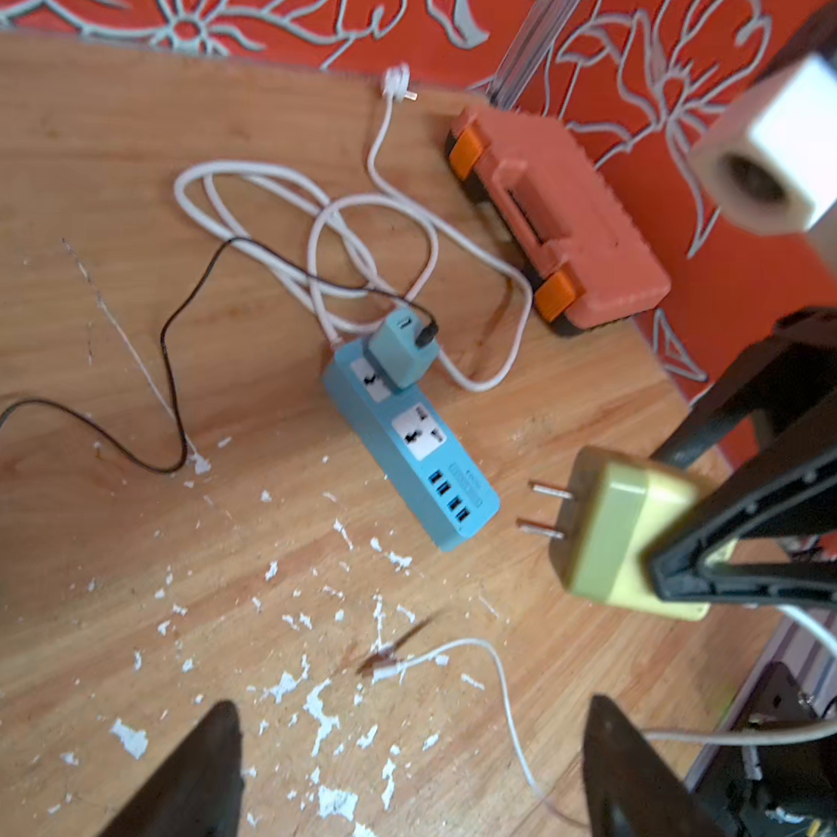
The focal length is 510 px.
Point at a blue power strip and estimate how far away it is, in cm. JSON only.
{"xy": [410, 441], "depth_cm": 36.4}
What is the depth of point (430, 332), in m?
0.329
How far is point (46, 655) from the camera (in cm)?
24.7
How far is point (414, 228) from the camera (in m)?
0.517
